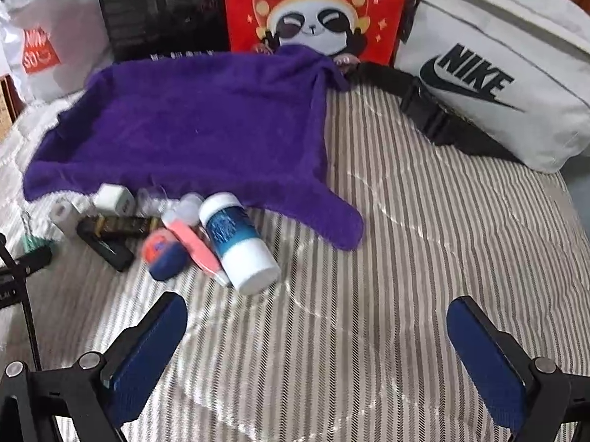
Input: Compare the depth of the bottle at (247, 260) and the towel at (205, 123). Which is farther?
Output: The towel
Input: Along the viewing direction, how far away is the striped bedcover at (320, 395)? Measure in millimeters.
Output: 183 mm
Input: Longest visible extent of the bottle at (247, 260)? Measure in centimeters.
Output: 8.2 cm
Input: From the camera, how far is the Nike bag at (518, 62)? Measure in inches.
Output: 10.3 in
